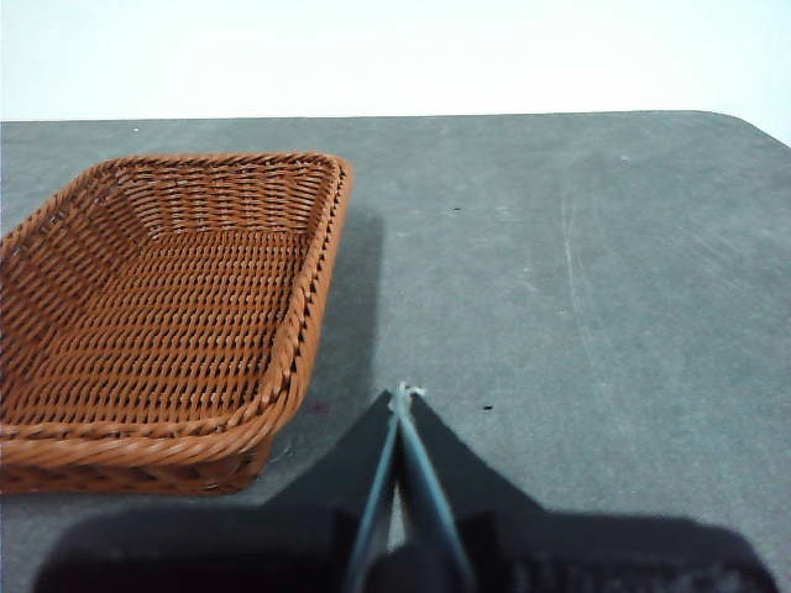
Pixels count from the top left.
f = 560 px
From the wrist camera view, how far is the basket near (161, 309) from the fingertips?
Estimated at 26.2 centimeters.
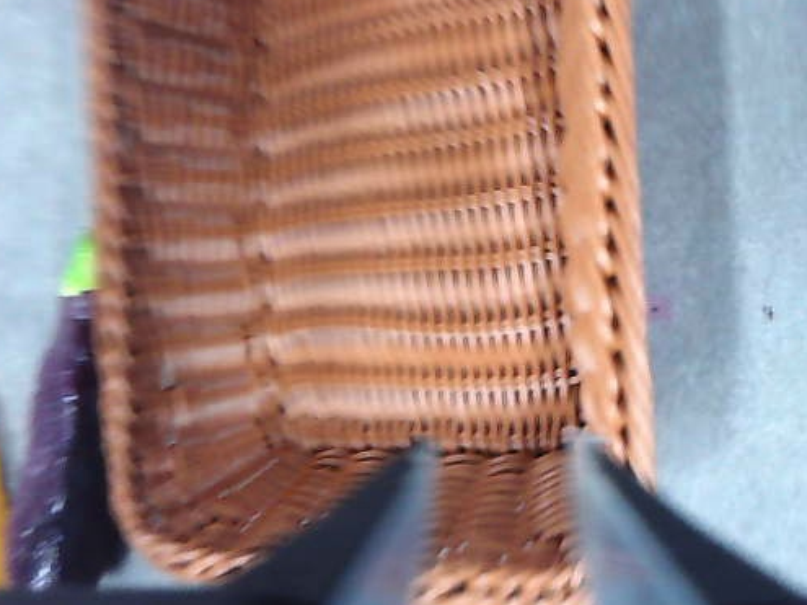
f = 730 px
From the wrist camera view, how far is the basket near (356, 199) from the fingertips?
Estimated at 17.5 centimeters.
